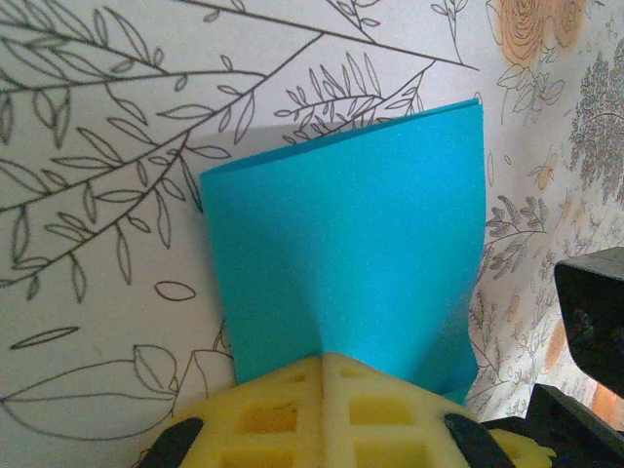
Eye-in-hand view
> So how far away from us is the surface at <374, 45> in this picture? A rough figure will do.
About 8 centimetres from the camera.
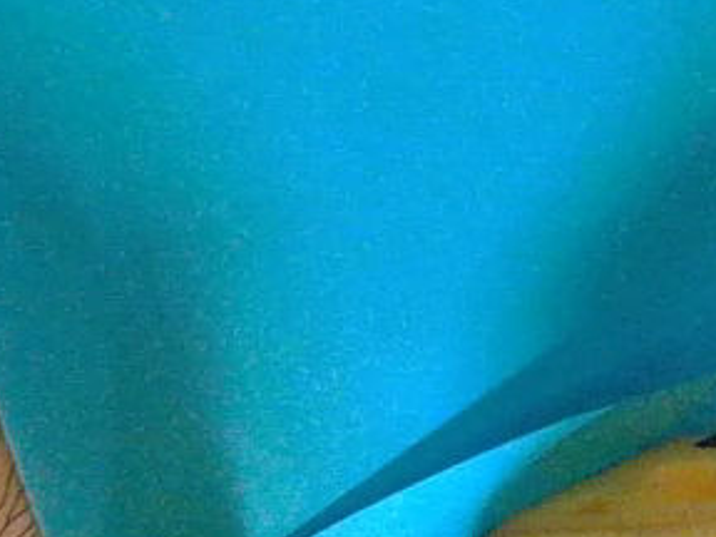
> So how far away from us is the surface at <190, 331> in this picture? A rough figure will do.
About 8 centimetres from the camera.
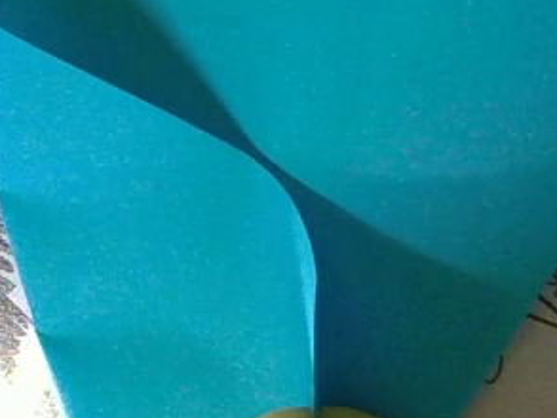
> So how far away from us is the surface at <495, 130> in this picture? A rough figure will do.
About 8 centimetres from the camera.
